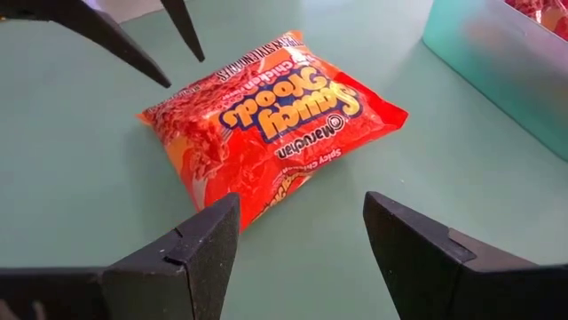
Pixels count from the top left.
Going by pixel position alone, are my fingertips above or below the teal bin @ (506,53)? Below.
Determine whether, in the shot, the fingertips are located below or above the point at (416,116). Below.
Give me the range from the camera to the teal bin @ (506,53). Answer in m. 0.208 m.
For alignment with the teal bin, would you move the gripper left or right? Right.
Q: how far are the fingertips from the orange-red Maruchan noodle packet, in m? 0.082 m.
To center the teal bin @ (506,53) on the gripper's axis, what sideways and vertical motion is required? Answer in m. Right by 0.152 m, then up by 0.055 m.
